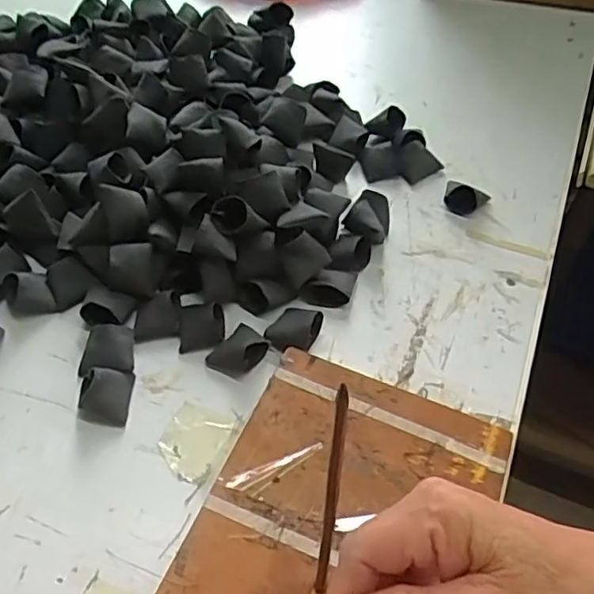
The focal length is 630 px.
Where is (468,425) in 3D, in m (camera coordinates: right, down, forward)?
(0.125, 0.094, 0.458)

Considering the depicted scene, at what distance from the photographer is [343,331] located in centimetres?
51.7

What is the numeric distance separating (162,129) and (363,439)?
34.2 centimetres

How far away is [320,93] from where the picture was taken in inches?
26.94

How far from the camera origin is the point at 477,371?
50.0cm

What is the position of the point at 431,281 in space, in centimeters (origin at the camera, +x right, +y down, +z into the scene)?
(11.9, -1.4, 55.6)

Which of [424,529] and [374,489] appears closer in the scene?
[424,529]

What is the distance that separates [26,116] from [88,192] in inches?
4.53

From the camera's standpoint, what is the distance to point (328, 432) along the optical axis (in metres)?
0.448

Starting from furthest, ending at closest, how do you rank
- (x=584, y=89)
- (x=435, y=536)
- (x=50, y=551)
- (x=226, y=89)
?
1. (x=584, y=89)
2. (x=226, y=89)
3. (x=50, y=551)
4. (x=435, y=536)

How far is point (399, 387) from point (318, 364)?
6.5cm

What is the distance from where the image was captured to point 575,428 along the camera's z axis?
110.3 cm

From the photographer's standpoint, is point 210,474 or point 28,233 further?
point 28,233

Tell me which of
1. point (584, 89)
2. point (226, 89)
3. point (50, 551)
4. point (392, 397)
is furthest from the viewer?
point (584, 89)

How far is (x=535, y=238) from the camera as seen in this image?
23.71 inches

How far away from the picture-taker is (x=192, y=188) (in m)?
0.529

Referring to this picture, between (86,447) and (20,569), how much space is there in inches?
3.41

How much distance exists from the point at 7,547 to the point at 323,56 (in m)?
0.631

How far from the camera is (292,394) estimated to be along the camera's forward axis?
0.467 m

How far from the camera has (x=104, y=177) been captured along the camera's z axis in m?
0.543

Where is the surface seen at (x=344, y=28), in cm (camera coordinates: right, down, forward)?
(6.1, -34.5, 80.7)

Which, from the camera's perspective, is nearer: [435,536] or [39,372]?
[435,536]

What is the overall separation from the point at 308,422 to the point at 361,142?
330mm
